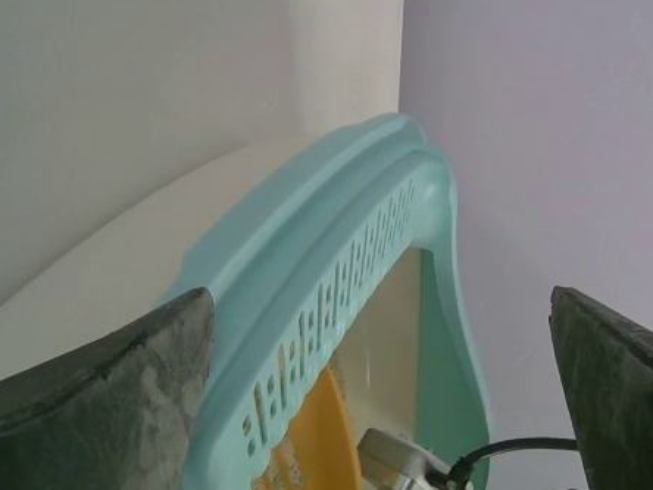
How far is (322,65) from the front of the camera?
1.332 feet

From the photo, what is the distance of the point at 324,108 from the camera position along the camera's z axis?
42.1cm

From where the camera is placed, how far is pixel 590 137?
1.979ft

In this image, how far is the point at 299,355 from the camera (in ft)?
0.654

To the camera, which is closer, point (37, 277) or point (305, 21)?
point (37, 277)

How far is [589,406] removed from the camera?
11.7 cm

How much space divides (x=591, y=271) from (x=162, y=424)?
637 millimetres

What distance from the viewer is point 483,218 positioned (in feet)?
2.259

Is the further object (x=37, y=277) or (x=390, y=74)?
(x=390, y=74)

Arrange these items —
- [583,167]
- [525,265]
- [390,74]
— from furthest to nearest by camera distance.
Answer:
1. [525,265]
2. [583,167]
3. [390,74]

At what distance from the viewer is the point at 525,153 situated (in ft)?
2.099

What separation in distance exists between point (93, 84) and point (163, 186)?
0.061m

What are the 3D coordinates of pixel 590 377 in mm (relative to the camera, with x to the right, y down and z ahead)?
(55, 28, 115)

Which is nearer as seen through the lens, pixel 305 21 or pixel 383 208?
pixel 383 208

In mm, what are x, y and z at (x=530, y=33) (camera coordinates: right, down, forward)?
(221, -230, 593)

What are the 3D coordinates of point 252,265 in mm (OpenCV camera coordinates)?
(-24, 7, 191)

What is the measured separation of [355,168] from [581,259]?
49.6 cm

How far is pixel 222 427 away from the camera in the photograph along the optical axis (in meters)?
0.158

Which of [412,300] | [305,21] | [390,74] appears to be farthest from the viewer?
[390,74]

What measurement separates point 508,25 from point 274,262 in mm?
519

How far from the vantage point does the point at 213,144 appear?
0.305 meters

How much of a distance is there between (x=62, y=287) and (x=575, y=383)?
0.172 m

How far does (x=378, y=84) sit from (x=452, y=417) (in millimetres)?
297
